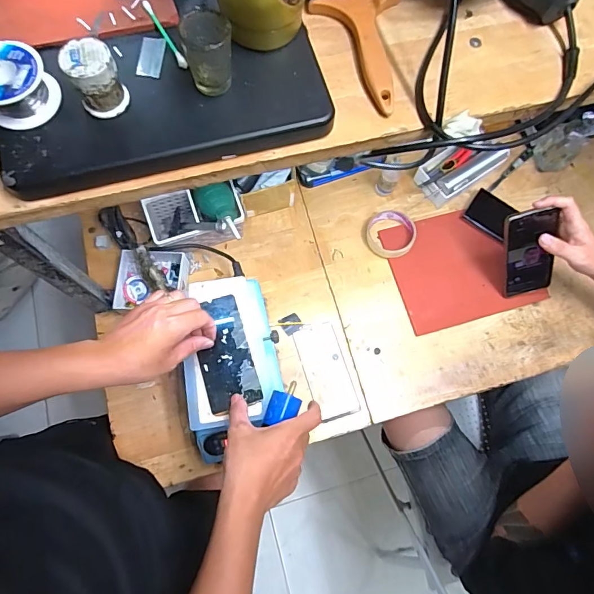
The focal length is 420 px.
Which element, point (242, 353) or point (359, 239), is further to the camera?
point (359, 239)

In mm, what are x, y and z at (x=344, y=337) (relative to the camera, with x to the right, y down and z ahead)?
(80, 68, 709)

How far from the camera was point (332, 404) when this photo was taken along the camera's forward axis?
673 millimetres

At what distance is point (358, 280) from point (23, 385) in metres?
0.51

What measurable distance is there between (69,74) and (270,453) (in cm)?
38.3

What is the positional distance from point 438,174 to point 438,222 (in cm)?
8.6

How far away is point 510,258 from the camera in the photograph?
2.165 ft

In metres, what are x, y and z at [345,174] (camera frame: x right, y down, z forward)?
(0.092, -0.233, 0.797)

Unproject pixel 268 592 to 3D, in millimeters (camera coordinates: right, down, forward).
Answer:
(-83, 862, 1222)

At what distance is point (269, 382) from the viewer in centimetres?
56.0

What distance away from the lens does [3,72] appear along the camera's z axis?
0.992ft

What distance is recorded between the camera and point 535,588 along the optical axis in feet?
1.81

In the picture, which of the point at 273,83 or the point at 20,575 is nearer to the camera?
the point at 20,575

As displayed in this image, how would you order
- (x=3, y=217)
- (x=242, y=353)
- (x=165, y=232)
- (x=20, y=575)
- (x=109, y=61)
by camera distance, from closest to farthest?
(x=20, y=575)
(x=109, y=61)
(x=3, y=217)
(x=242, y=353)
(x=165, y=232)

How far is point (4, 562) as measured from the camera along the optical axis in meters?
0.25

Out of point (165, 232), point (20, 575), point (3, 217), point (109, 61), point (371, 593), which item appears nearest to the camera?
point (20, 575)

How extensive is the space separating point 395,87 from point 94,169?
0.26m

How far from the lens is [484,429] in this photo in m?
0.96

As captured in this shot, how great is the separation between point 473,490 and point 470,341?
259mm

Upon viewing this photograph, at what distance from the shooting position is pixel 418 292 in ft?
2.39

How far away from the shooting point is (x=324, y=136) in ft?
1.16

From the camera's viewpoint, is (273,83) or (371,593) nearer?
(273,83)

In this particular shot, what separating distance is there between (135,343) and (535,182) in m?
0.76
